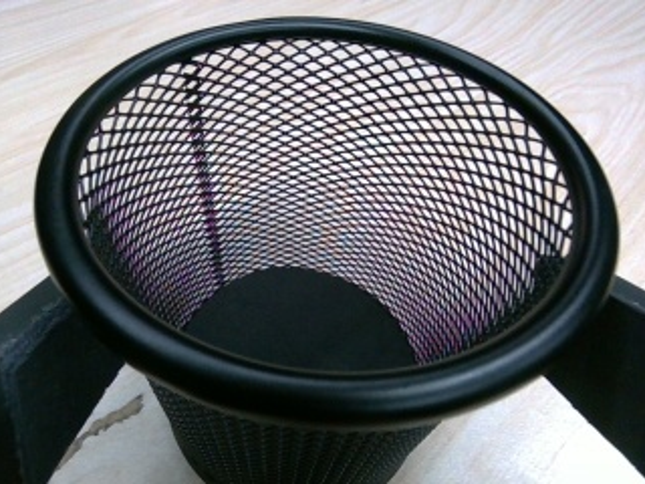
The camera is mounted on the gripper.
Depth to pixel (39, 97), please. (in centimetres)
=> 23.7 cm
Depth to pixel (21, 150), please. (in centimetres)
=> 20.9 cm
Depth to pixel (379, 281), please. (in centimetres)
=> 15.8 cm
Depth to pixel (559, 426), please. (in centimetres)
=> 15.1 cm
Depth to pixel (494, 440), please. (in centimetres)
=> 14.6 cm
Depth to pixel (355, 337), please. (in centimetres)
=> 15.3 cm
